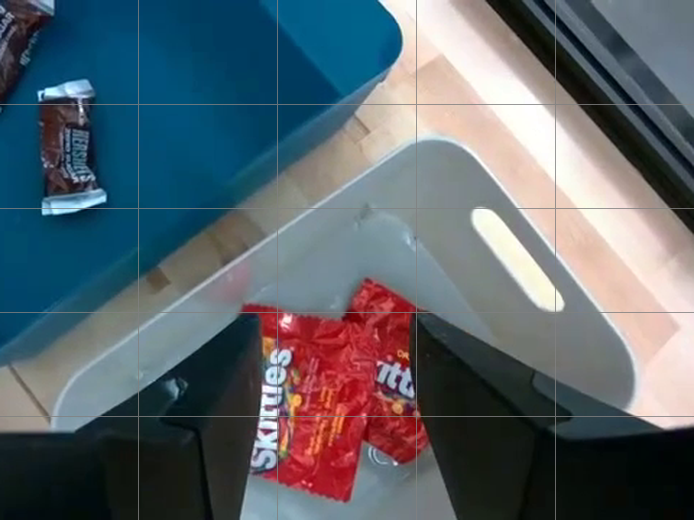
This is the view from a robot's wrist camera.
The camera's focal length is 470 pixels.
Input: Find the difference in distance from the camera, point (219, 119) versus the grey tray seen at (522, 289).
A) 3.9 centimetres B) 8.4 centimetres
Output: A)
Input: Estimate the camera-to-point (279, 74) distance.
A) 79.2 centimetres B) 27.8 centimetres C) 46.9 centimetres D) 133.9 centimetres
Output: B)
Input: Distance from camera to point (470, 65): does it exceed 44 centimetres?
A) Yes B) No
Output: B)
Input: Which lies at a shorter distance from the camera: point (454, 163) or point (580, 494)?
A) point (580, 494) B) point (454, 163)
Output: A)
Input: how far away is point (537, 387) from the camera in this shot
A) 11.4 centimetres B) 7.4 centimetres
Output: B)
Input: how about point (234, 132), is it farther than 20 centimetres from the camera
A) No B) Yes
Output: B)
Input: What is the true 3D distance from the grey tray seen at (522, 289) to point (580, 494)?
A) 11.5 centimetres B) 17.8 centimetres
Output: B)
